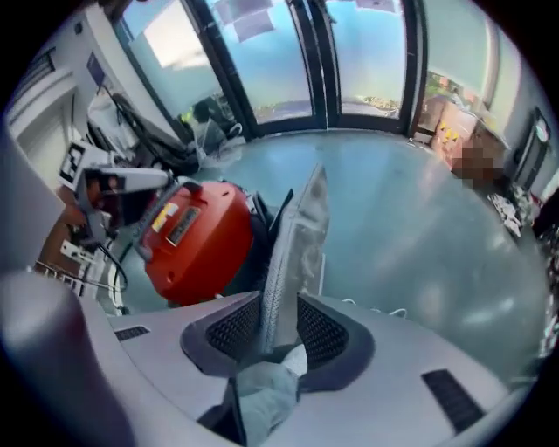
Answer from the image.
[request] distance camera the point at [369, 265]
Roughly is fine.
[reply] Approximately 17 inches.
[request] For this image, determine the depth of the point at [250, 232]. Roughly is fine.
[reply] Approximately 7 inches.
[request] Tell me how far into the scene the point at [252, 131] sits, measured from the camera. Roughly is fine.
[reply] Approximately 48 inches.
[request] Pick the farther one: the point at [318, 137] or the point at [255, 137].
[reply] The point at [255, 137].
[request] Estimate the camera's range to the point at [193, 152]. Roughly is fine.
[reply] Approximately 49 inches.
